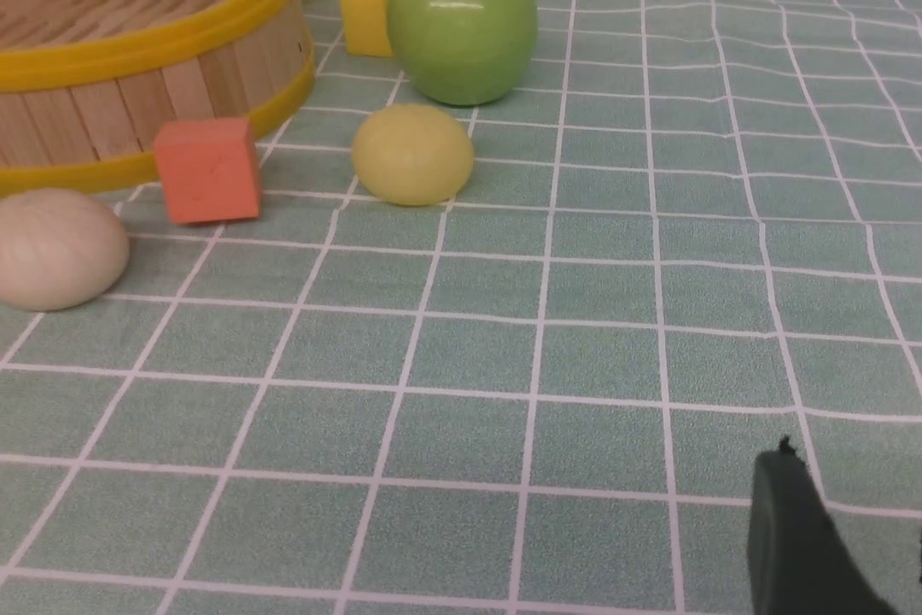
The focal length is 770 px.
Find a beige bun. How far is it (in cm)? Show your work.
Position in the image: (55, 248)
Edge pixels: (64, 190), (64, 308)
Size in pixels = 308 - 190 = 118 px
Real size ≈ 4.9 cm
Distance = focal length * real size / size in pixels = 770 * 4.9 / 118 = 32.0 cm
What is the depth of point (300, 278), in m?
0.344
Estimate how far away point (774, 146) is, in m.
0.388
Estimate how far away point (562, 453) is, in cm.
25.4
